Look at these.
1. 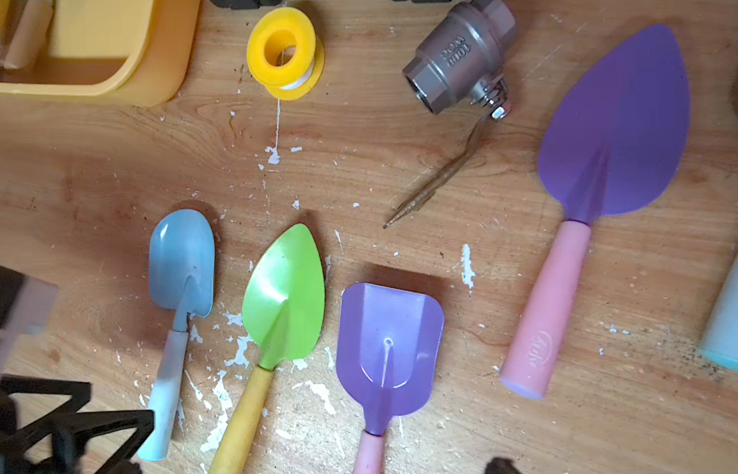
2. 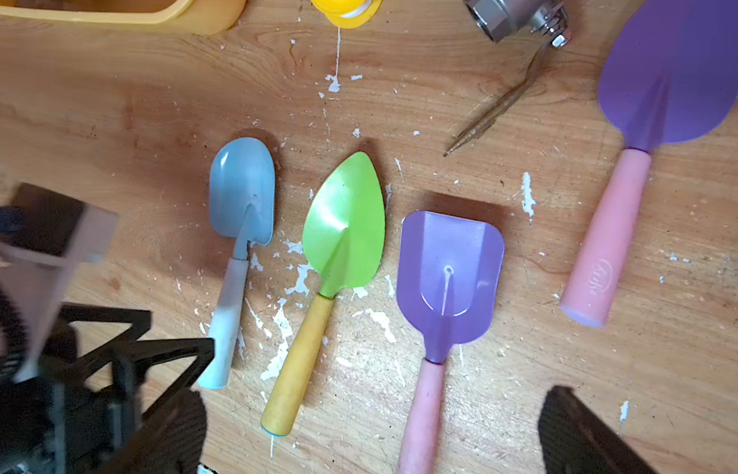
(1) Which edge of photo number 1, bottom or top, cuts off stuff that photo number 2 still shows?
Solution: bottom
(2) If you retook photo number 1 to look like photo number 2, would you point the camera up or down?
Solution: down
